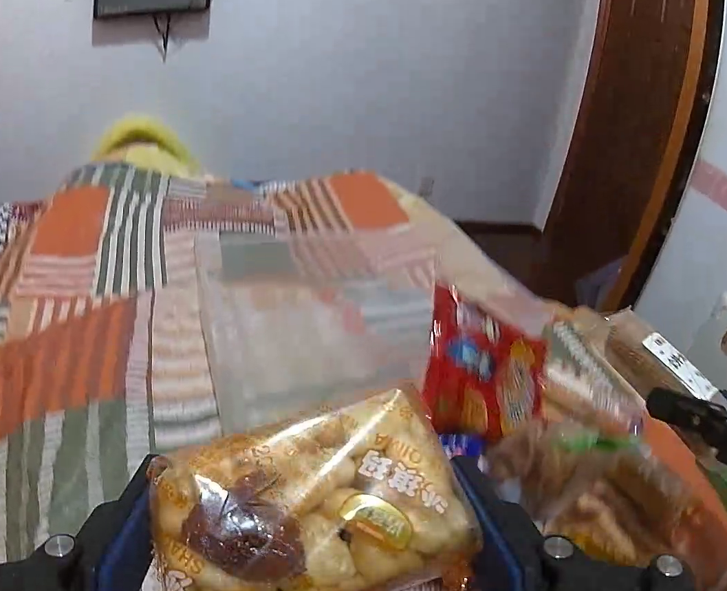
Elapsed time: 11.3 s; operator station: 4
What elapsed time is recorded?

11.3 s

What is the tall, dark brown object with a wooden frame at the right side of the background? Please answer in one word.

Door

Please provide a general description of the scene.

A gripper holds a clear package of golden food above a bed with a multicoloured patchwork cover. Several other packaged items and a transparent plastic bag lie on the bed. A pale wall and a brown door are visible in the background.

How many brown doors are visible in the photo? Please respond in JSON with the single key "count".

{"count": 1}

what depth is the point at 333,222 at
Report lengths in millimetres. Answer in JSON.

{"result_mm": 717}

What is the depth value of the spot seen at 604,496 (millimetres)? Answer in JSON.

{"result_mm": 186}

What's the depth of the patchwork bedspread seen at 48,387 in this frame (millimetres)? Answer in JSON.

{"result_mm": 251}

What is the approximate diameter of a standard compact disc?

About 12 centimetres

